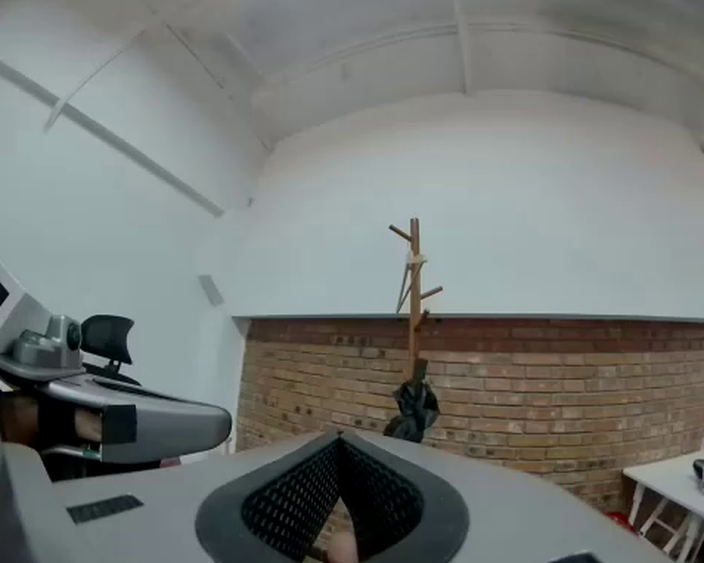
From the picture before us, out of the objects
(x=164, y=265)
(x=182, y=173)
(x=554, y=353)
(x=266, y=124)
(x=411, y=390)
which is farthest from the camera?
(x=266, y=124)

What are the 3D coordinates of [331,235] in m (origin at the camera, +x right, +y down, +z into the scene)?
(-0.117, -0.262, 1.272)

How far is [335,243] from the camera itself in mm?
1239

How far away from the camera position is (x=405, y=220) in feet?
3.71

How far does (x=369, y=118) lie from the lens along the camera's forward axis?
5.369 ft

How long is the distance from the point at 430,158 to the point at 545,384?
1.32 metres

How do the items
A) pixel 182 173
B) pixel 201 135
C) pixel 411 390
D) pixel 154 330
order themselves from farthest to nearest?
pixel 201 135, pixel 182 173, pixel 154 330, pixel 411 390

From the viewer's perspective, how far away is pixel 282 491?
5.7 cm

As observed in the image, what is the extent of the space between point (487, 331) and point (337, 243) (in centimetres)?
88.4

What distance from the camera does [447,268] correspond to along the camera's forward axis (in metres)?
0.95

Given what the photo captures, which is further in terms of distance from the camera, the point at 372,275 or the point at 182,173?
the point at 182,173

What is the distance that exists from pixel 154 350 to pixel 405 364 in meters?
1.36

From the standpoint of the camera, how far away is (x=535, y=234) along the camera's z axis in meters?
0.86

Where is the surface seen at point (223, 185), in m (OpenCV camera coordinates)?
(-0.964, -0.757, 1.535)

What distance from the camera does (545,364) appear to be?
0.74 meters

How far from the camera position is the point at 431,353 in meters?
0.96

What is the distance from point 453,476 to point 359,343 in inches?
42.67

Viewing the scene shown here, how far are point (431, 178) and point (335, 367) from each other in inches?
45.67

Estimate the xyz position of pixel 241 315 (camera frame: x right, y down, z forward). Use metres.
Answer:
(-0.706, 0.202, 1.318)

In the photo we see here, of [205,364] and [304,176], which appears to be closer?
[205,364]

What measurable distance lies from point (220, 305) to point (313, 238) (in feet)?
2.47

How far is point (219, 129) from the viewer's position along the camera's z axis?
1.52 metres

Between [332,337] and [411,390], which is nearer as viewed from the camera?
[411,390]
